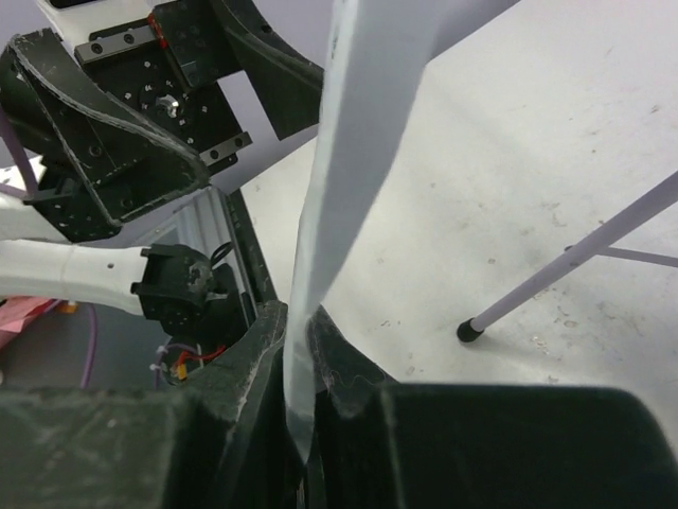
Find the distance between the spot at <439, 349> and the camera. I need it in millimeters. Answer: About 472 millimeters from the camera.
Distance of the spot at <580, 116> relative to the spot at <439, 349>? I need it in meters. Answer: Around 0.324 meters.
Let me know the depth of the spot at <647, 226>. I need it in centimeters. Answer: Depth: 45.4 centimeters.
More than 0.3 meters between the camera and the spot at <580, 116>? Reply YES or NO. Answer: YES
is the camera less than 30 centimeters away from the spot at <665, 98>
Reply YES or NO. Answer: NO
